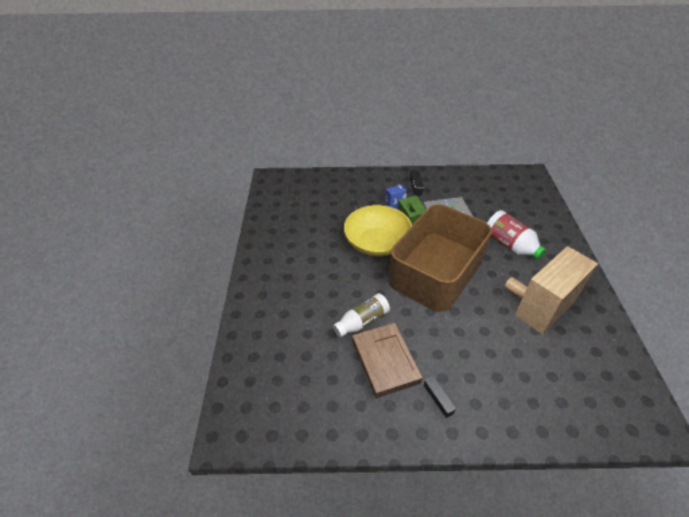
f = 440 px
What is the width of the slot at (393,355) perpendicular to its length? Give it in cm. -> About 4.8 cm.
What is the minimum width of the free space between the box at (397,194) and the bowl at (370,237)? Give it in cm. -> About 3.2 cm.
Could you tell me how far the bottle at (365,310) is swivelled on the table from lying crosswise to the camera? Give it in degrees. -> About 36°.
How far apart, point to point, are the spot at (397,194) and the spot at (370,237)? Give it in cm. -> About 14.3 cm.
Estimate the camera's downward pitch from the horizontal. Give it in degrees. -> About 47°.
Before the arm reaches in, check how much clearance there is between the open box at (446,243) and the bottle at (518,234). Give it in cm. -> About 5.2 cm.
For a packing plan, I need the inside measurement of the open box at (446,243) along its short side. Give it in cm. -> About 15.2 cm.
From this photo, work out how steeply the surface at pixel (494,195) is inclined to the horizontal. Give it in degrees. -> About 0°.
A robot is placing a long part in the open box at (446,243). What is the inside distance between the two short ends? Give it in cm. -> About 21.7 cm.
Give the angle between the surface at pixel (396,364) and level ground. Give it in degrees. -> About 0°.
